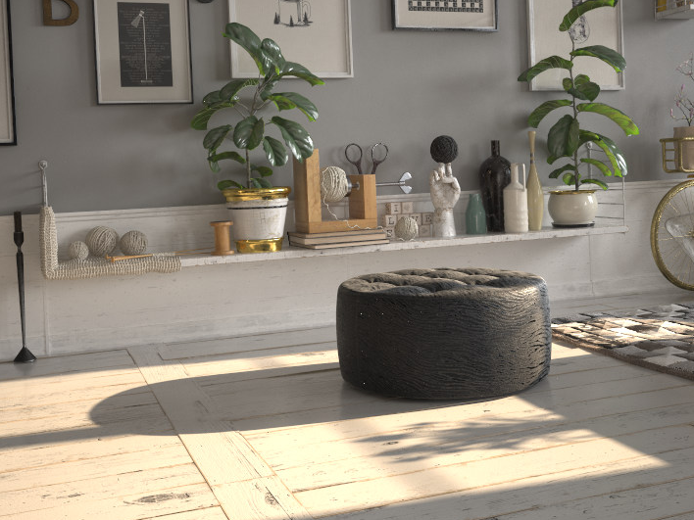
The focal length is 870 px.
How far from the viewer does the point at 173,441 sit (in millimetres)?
2453

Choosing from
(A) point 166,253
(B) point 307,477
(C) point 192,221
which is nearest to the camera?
(B) point 307,477

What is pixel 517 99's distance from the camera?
14.4ft

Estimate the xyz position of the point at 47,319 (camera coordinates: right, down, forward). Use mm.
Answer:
(-1267, 250, 3697)

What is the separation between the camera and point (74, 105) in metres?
3.66

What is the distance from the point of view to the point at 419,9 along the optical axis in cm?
415

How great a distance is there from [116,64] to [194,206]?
70cm

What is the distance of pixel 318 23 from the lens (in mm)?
3977

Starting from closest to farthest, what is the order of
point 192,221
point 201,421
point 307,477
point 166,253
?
point 307,477 < point 201,421 < point 166,253 < point 192,221

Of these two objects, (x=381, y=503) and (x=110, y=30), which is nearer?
(x=381, y=503)

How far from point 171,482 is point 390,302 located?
90cm

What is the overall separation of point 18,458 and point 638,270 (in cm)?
347

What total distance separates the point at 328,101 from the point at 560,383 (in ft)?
5.94

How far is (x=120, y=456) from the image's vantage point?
234 centimetres

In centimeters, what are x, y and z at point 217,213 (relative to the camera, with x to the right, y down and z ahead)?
(-59, -21, 391)

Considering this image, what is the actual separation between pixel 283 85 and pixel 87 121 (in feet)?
2.93

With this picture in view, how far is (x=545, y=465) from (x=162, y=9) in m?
2.59

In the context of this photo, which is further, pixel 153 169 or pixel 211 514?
pixel 153 169

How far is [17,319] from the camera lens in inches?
144

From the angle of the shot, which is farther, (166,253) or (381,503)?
(166,253)

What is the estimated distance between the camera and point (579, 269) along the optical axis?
462 cm

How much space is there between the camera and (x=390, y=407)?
106 inches

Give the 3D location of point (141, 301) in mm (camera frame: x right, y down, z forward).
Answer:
(-902, 178, 3830)
